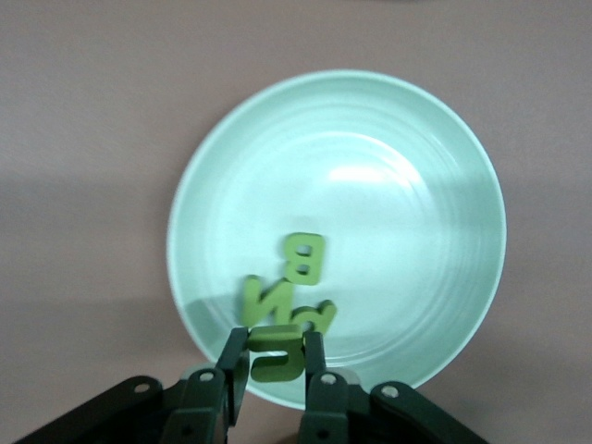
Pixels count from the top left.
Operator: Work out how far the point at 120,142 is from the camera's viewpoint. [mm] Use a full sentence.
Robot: The distance between the lens and the point at 120,142 is 204 millimetres.
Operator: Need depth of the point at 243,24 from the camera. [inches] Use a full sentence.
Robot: Measured from the camera, the point at 243,24 is 8.1 inches away.
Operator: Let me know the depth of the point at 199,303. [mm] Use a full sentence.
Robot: The point at 199,303 is at a depth of 207 millimetres.
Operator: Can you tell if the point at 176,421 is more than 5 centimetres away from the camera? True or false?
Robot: True.
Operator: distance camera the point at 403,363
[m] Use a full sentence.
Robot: The estimated depth of the point at 403,363 from the camera is 0.234 metres.
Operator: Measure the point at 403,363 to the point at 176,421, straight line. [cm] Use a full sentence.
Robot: The actual distance between the point at 403,363 and the point at 176,421 is close to 17.8 centimetres.
